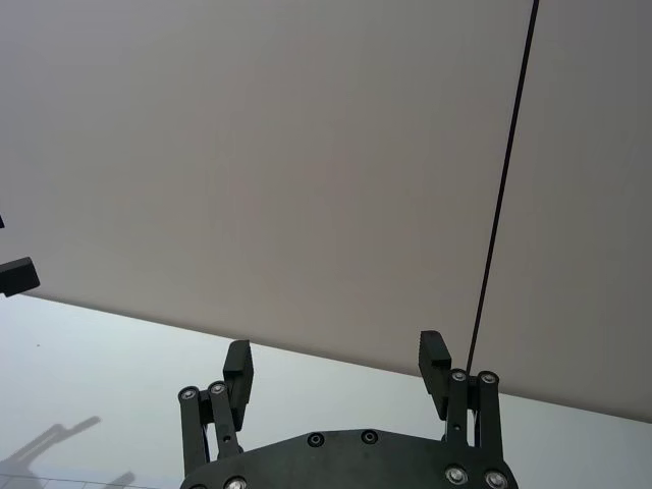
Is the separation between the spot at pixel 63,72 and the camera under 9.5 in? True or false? False
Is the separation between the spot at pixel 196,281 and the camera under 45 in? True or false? True
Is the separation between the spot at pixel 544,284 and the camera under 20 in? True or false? True
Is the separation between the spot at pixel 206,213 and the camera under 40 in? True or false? True
